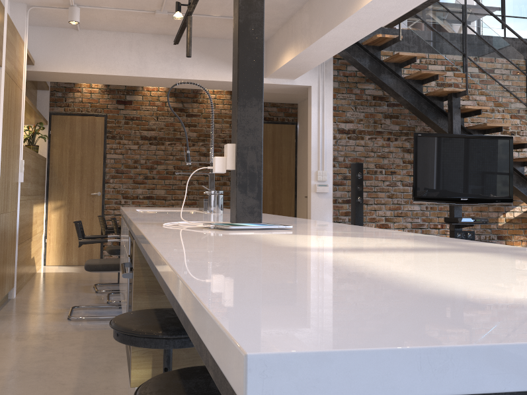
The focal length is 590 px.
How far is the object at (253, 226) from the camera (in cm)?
188.3
